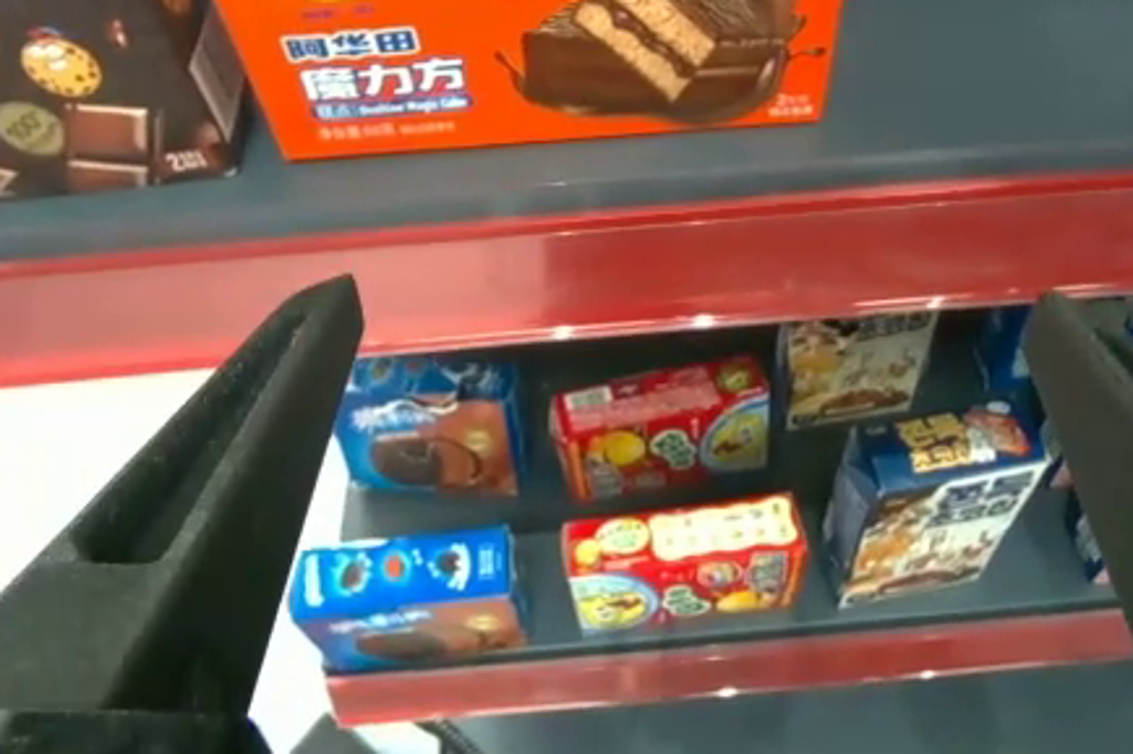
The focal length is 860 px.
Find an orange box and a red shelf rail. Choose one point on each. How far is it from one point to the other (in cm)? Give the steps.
Orange box: at (458, 14), depth ≈ 24.0 cm
Red shelf rail: at (969, 243), depth ≈ 26.6 cm
Offset in the image plane ≈ 16.5 cm
Depth offset = 26.6 - 24.0 = 2.6 cm
Distance = sqrt(offset in the image plane^2 + depth offset^2) = sqrt(16.5^2 + 2.6^2) = 16.7 cm
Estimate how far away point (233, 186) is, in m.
0.27
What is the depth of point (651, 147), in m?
0.27
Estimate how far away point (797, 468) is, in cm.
67.1
